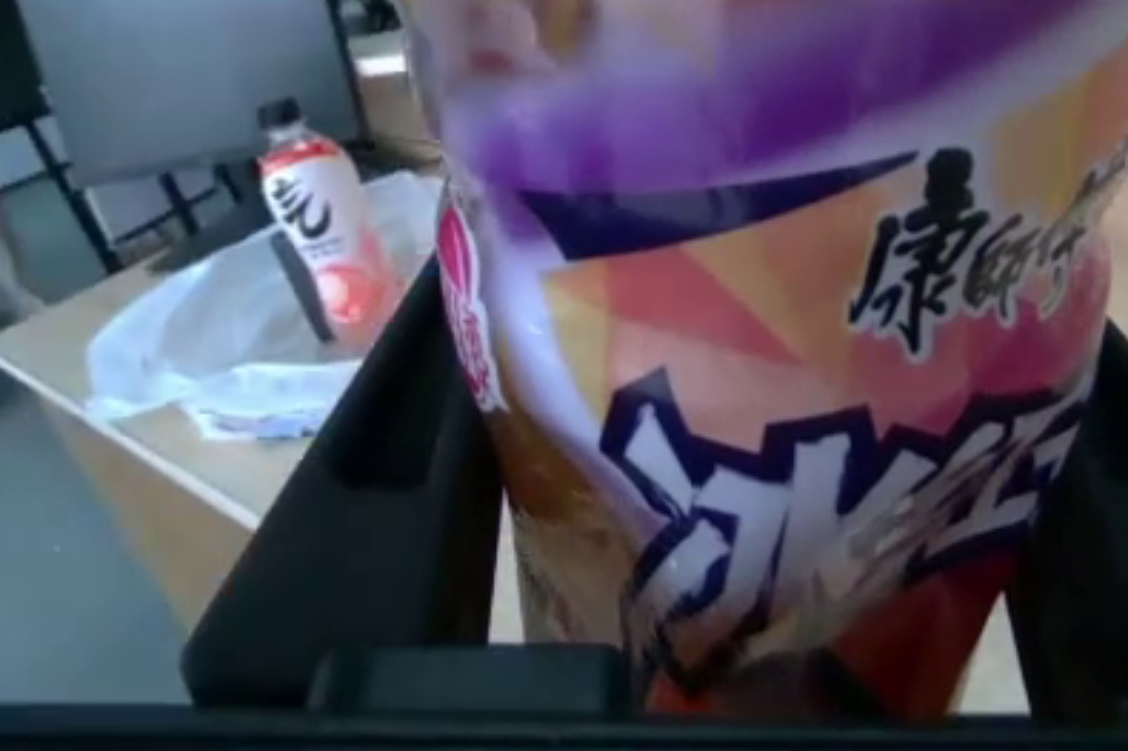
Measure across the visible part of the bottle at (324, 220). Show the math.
True size ~ 6.0 cm
Opposite edges: (290, 238), (364, 201)
Apparent size = sqrt((364 - 290)**2 + (238 - 201)**2) = 83 px
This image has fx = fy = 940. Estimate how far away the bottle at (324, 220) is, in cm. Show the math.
Depth = focal length * true size / apparent size = 940 * 6.0 / 83 = 68.0 cm
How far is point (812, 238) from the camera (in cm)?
6.3
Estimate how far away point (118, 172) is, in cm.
126.3
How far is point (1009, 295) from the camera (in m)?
0.07
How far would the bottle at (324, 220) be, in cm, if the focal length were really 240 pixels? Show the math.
Depth = focal length * true size / apparent size = 240 * 6.0 / 83 = 17.3 cm
